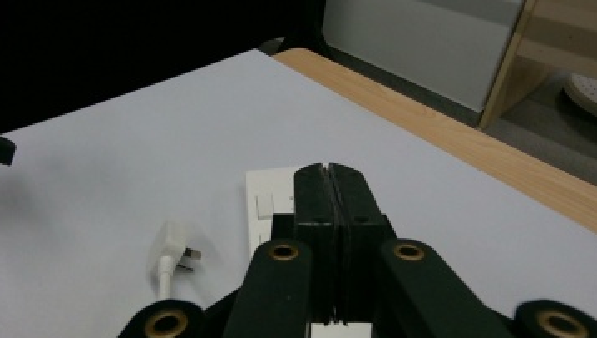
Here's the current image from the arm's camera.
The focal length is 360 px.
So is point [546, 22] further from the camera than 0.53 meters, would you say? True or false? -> true
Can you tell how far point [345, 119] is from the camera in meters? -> about 0.452 meters
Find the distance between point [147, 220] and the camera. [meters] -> about 0.330 meters
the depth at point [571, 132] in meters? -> about 1.437 meters
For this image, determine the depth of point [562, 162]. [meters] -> about 1.303 meters
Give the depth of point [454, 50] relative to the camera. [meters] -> about 1.384 meters
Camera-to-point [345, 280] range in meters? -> about 0.080 meters
